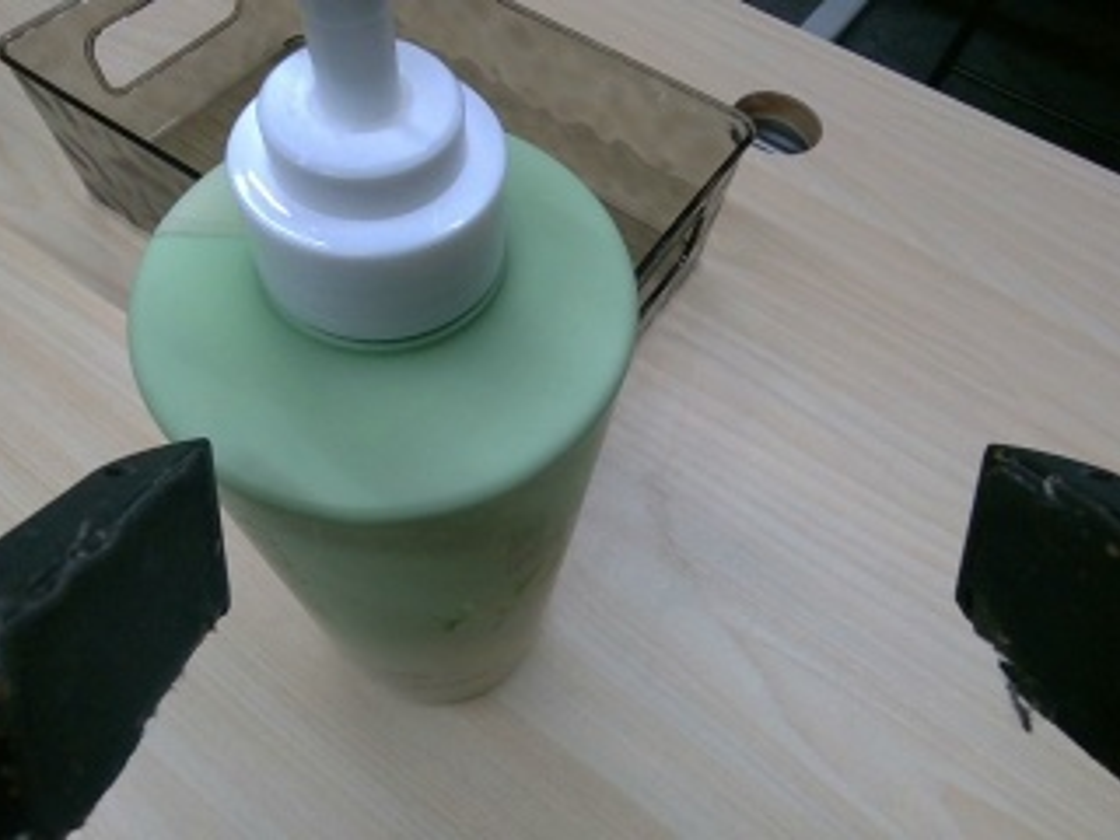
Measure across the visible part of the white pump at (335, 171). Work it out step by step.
True size ≈ 3.4 cm
Edge pixels: (229, 171), (502, 171)
Size in pixels = 502 − 229 = 273 px
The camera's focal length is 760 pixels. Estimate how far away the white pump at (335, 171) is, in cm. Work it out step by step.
Distance from the camera = focal length × true size / size in pixels = 760 × 3.4 / 273 = 9.5 cm
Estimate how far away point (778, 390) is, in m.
0.327
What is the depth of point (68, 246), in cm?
34.4
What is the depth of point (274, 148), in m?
0.088
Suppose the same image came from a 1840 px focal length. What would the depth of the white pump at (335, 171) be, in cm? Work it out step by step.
Distance from the camera = focal length × true size / size in pixels = 1840 × 3.4 / 273 = 22.9 cm
